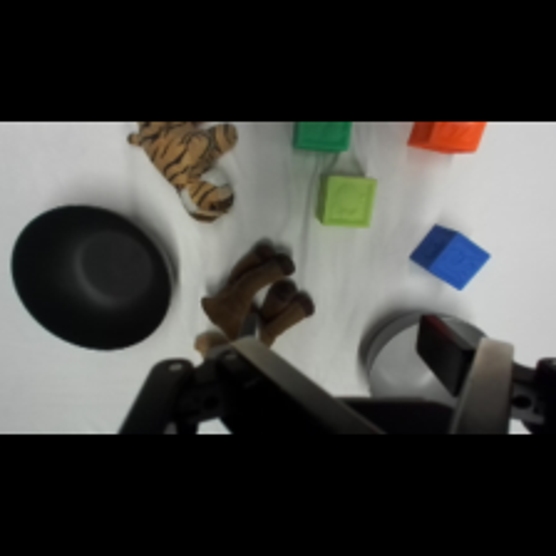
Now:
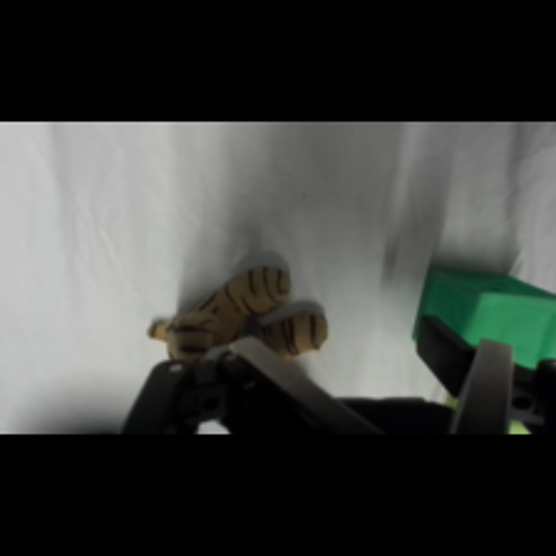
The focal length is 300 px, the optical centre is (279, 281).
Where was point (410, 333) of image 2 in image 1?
[290, 143]
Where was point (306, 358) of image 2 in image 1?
[228, 162]
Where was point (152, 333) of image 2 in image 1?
[131, 142]
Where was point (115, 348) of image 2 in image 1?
[108, 156]
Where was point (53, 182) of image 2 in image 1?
out of view
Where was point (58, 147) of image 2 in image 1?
out of view
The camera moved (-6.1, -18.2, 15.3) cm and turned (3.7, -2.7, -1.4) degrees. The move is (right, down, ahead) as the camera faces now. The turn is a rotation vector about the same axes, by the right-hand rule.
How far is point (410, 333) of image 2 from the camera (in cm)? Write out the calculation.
Same point in image 1: (290, 143)
Lens distortion: small
Without the rotation = (290, 143) rotated by (-3.7, 2.7, 1.4) degrees = (307, 166)
Shift in y = 166 - 333 = -167 px
Pixels from centre = 166 - 281 = -115 px
Depth = (focal length · move down - pixels from centre · move ahead) / shift = (300 · (-18.2) - (-115) · 15.3) / (-167) = (-5460 - (-1759.5)) / (-167) = -3700.5 / (-167) = 22.2 cm
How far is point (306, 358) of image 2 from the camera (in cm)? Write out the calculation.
Same point in image 1: (228, 162)
Lens distortion: small
Without the rotation = (228, 162) rotated by (-3.7, 2.7, 1.4) degrees = (246, 184)
Shift in y = 184 - 358 = -174 px
Pixels from centre = 184 - 281 = -97 px
Depth = (focal length · move down - pixels from centre · move ahead) / shift = (300 · (-18.2) - (-97) · 15.3) / (-174) = (-5460 - (-1484.1)) / (-174) = -3975.9 / (-174) = 22.9 cm
